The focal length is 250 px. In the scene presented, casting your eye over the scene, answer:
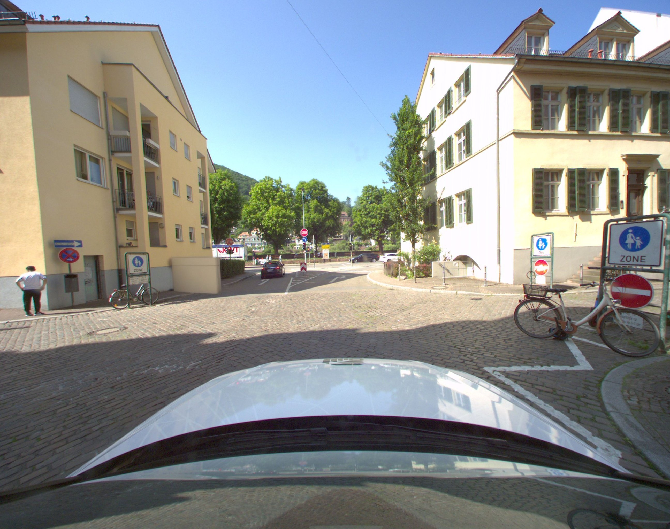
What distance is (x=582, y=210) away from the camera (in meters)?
11.1

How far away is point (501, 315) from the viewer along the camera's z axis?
6159 mm

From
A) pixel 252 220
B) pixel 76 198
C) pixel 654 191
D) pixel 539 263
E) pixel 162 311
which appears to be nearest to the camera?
pixel 162 311

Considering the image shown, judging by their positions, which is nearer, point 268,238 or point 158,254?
point 158,254

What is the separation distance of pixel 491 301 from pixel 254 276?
20.9 m

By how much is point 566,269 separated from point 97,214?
2117cm

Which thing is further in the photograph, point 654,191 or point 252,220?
point 252,220

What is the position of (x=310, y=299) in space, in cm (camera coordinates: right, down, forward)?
(-110, 135, 947)

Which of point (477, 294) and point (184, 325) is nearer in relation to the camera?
point (184, 325)

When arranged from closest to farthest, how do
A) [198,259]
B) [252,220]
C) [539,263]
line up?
[539,263], [198,259], [252,220]

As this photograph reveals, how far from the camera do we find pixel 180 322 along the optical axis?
21.7 feet

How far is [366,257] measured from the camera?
40.6 meters

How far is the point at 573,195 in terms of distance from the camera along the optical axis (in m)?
10.9

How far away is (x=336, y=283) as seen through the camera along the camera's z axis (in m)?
15.0

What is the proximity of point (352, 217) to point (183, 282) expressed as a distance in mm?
45386

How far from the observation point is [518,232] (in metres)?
10.7

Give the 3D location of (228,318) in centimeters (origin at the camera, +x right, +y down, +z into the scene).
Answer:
(-296, 146, 668)

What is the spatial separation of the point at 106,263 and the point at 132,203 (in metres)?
4.15

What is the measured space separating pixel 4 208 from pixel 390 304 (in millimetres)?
14018

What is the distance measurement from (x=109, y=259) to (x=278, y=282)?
8613 mm

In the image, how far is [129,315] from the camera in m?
8.00

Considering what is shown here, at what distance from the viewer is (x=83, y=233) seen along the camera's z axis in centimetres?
1061

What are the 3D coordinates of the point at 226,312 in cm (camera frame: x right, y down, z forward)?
(-344, 149, 761)
